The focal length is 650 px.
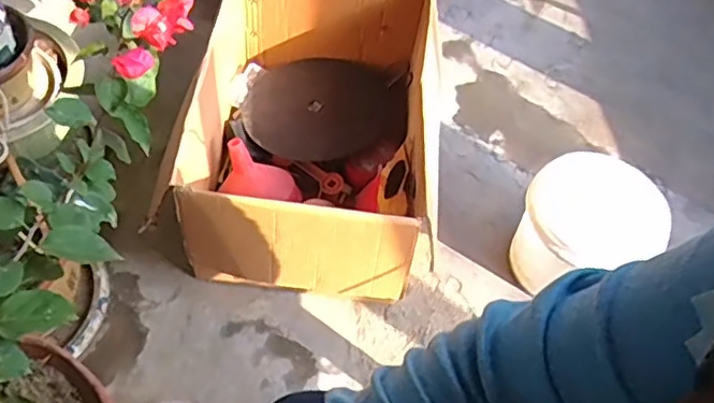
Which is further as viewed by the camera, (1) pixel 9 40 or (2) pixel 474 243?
(2) pixel 474 243

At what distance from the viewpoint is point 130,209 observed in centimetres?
118.0

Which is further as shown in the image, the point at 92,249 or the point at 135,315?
the point at 135,315

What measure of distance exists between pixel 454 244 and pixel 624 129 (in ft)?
1.53

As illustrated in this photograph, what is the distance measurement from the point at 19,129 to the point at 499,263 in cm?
85.4

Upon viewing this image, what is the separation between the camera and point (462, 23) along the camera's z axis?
1.54 meters

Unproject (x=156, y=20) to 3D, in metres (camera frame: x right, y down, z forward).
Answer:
(-0.238, -0.214, 0.753)

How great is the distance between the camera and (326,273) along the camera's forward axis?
949 mm

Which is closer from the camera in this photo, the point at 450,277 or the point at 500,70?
the point at 450,277

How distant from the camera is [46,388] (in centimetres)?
77.6

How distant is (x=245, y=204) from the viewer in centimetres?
88.0

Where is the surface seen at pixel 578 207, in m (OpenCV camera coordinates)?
(0.337, 0.009, 1.010)

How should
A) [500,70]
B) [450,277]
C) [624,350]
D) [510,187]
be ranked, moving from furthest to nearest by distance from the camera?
[500,70] > [510,187] > [450,277] > [624,350]

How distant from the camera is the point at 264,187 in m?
1.11

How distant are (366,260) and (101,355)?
47.3cm

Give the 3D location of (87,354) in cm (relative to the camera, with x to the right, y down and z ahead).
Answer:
(-43.8, 24.8, 104.2)

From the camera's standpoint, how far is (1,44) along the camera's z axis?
967mm

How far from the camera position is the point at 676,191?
1.26m

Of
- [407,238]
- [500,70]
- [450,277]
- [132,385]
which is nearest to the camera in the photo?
[407,238]

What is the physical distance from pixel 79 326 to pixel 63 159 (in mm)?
484

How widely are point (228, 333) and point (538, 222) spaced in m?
0.53

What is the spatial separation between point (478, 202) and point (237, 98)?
0.50 meters

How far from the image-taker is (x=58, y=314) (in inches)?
21.37
